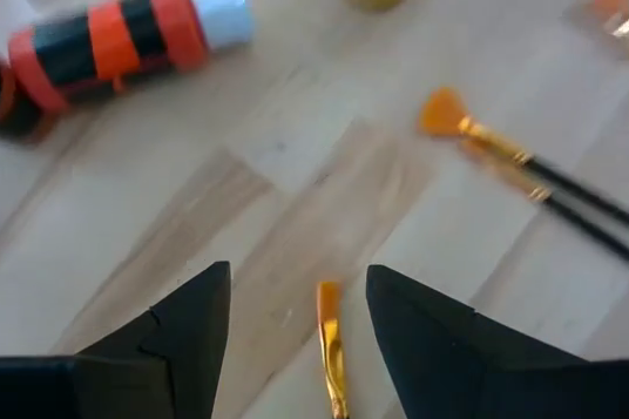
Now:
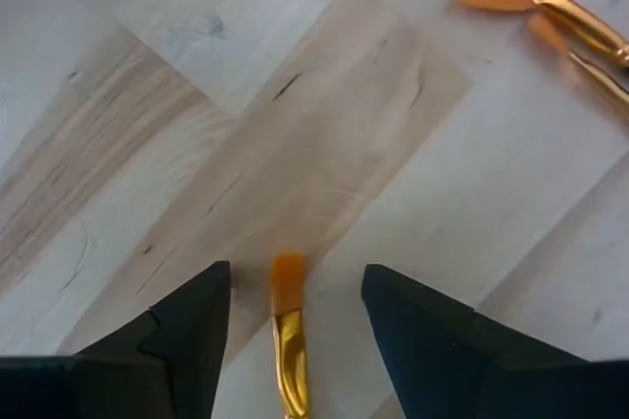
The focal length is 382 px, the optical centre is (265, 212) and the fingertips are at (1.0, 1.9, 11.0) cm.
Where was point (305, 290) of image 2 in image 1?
[341, 307]
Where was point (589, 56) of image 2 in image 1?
[500, 160]
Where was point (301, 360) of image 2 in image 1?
[339, 357]
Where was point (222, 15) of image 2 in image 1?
[283, 141]
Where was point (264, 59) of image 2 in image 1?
[308, 164]
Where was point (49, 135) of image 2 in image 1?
[177, 210]
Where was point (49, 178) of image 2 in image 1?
[176, 234]
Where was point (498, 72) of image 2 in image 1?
[448, 169]
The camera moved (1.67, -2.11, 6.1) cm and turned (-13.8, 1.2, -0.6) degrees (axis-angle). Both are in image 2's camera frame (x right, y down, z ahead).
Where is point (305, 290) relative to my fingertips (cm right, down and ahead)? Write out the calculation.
In image 1: (341, 307)
Lens distortion: small
Without the rotation = (341, 307) rotated by (13.8, -1.2, 0.6) degrees = (330, 214)
Shift in y = 214 - 290 = -76 px
Pixels from centre = 214 - 212 = 2 px
Depth = (focal length * move down - pixels from centre * move ahead) / shift = (382 * (-2.11) - 2 * 6.1) / (-76) = (-806.02 - 12.2) / (-76) = -818.22 / (-76) = 10.8 cm
Right of the camera = (x - centre x) * depth / focal length = (305 - 265) * 10.8 / 382 = 1.1 cm
Down from the camera = (y - centre y) * depth / focal length = (290 - 212) * 10.8 / 382 = 2.2 cm
Offset = (right, down, depth) - fingertips = (1.1, 2.2, 10.8) - (1.0, 1.9, 11.0) = (0.1, 0.3, -0.2) cm
Is that point where the fingertips would close? yes
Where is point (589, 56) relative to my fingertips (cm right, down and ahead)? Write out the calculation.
In image 1: (500, 160)
Lens distortion: small
Without the rotation = (500, 160) rotated by (13.8, -1.2, 0.6) degrees = (505, 65)
Shift in x = 505 - 589 = -84 px
Pixels from centre = 505 - 265 = 240 px
Depth = (focal length * move right - pixels from centre * move ahead) / shift = (382 * 1.67 - 240 * 6.1) / (-84) = (637.94 - 1464) / (-84) = -826.06 / (-84) = 9.8 cm
Right of the camera = (x - centre x) * depth / focal length = (589 - 265) * 9.8 / 382 = 8.3 cm
Down from the camera = (y - centre y) * depth / focal length = (56 - 212) * 9.8 / 382 = -4.0 cm
Offset = (right, down, depth) - fingertips = (8.3, -4.0, 9.8) - (1.0, 1.9, 11.0) = (7.3, -5.9, -1.2) cm
Is that point where the fingertips would close? no
